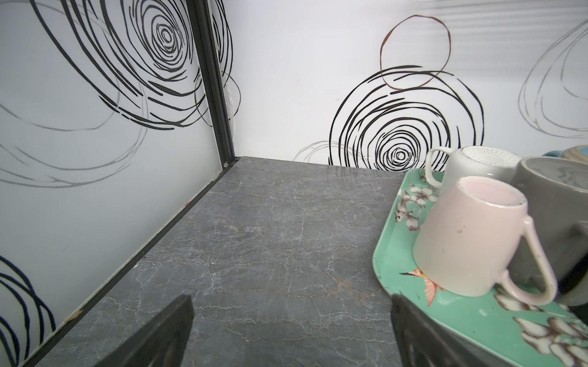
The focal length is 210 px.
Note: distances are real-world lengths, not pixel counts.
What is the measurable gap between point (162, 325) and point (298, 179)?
1.196 feet

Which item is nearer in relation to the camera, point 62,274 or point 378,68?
point 62,274

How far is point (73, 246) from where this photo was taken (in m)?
0.255

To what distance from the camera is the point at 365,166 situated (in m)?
0.502

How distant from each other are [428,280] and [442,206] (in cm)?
8.5

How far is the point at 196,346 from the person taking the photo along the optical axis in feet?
0.632

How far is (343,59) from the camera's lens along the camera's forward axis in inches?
16.65

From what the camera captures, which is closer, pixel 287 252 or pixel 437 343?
pixel 437 343

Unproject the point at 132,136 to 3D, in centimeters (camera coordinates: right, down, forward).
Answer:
(-24.6, -7.2, 31.8)

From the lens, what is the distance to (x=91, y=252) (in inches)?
10.67

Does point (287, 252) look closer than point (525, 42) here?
Yes

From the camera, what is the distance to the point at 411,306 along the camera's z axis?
3.20 inches

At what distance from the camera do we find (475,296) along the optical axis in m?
0.221

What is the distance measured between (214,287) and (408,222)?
282mm

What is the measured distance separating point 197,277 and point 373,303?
0.674 feet

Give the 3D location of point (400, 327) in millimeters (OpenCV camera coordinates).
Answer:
(45, 55, 85)

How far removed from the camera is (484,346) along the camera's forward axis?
0.607 feet

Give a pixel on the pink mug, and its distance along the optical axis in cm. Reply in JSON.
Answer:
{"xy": [470, 235], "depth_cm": 19.4}
